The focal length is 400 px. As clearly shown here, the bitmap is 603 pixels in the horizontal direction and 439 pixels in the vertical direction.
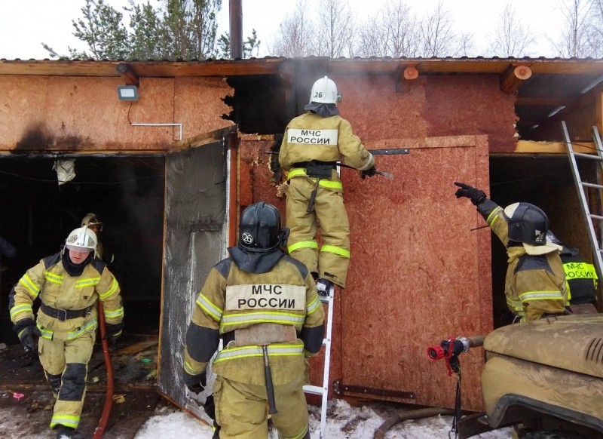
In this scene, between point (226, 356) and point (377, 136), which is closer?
point (226, 356)

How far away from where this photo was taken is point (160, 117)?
5023 mm

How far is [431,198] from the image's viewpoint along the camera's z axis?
4.42 m

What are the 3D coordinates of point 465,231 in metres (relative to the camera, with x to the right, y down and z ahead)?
(1.78, 0.13, 4.33)

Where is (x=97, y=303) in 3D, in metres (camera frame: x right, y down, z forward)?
(-2.27, 0.94, 4.45)

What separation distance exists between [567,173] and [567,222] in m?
0.71

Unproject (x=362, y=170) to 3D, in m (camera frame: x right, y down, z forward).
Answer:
(0.58, -0.47, 3.79)

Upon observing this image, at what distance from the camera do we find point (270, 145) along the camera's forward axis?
4.55m

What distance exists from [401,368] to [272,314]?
8.28ft

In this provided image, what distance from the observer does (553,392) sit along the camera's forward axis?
2.14m

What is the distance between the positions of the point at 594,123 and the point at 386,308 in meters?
3.59

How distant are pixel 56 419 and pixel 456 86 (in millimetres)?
5543

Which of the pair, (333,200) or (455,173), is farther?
(455,173)

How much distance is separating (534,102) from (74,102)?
6113 mm

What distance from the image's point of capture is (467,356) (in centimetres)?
423

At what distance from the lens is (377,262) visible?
4.48m

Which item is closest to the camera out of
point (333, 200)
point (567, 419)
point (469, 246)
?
point (567, 419)

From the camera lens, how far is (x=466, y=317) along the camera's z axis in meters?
4.25

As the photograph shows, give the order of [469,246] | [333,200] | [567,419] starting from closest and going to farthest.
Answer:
[567,419]
[333,200]
[469,246]

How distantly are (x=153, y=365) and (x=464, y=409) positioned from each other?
14.0 feet

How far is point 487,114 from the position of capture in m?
4.85

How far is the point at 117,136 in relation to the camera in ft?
16.5

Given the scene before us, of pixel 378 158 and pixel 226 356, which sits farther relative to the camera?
pixel 378 158
